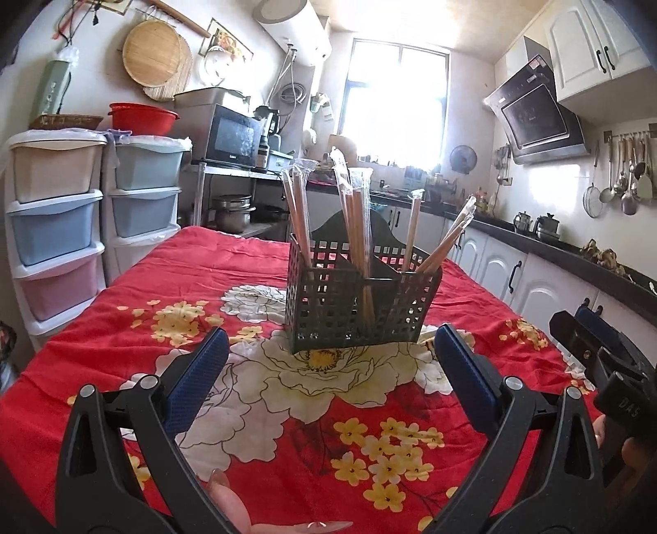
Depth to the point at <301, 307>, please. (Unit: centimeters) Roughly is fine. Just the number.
25
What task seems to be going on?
Someone seems to be using hand-held grippers to handle or sort packaged sticks, which look like chopsticks, at a table.
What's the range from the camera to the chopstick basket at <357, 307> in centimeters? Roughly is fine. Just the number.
27
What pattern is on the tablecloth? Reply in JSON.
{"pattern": "floral", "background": "red", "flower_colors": ["white", "yellow"]}
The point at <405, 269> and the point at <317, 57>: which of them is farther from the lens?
point at <317, 57>
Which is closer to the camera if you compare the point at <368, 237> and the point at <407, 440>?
point at <407, 440>
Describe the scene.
This is a bright kitchen seen from behind two dark grippers, with a cloth-covered table in front holding a basket of packaged sticks. Stacked plastic drawers and a microwave stand on the left, while white cabinets with a dark countertop run along the right. Utensils hang on the right wall, and a window lets in light at the back.
